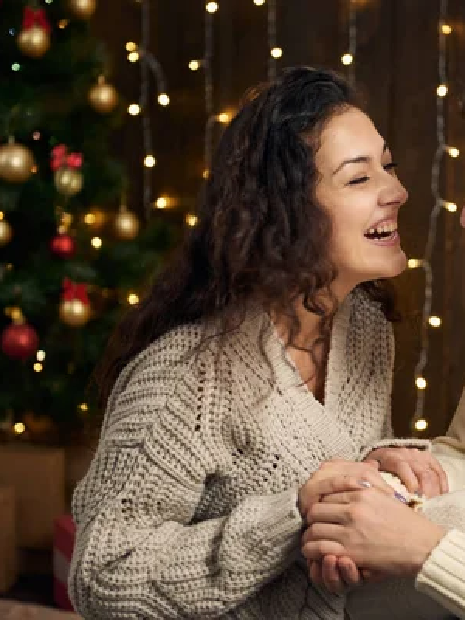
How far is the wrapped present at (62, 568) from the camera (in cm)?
289.8
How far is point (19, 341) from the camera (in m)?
2.820
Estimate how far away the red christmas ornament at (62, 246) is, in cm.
284.6
